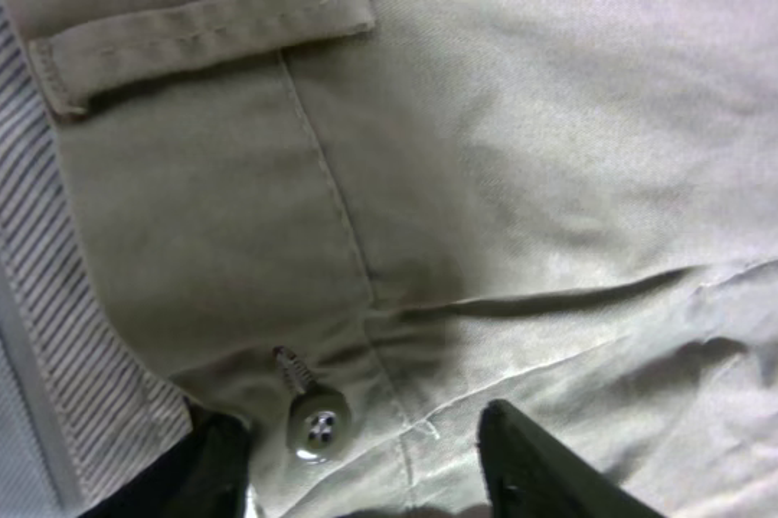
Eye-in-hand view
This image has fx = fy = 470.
<question>Tool tip moves 2 cm along its heading. Still short of the cloth at (477,199) afterwards?</question>
<answer>Yes</answer>
<question>Is the gripper currently to the right of the cloth at (477,199), so that it must move left?</question>
<answer>No</answer>
<question>The cloth at (477,199) relative to the end effector axis, up/down, as seen from the wrist camera?</question>
<answer>Up: 3.6 cm</answer>
